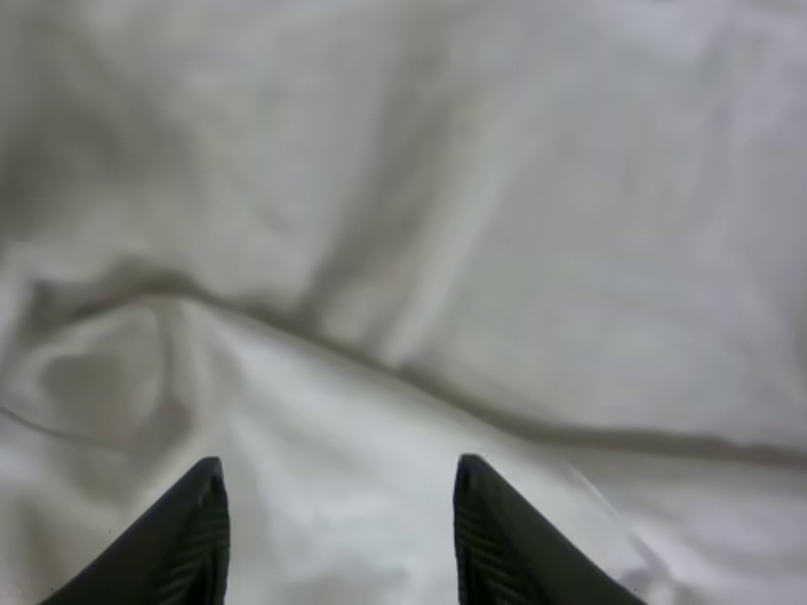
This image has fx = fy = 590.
What is the up/down distance the TCP must travel in the tool frame to align with the rumpled white cloth @ 491,188?
Answer: Target offset 15mm up.
What is the forward (approach-axis) distance from the jaw tips to the rumpled white cloth @ 491,188?
Answer: 112mm more.
Relative to the hand, does the rumpled white cloth @ 491,188 fall on the left or right?
Answer: For the rumpled white cloth @ 491,188, it's right.
